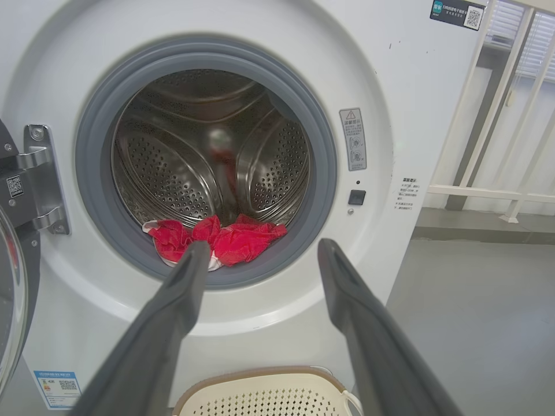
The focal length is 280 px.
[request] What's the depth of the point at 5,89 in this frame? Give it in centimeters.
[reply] 25.0 cm
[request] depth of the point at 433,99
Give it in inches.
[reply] 13.3 in
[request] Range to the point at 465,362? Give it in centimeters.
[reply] 71.6 cm
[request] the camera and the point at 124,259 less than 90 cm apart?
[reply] yes
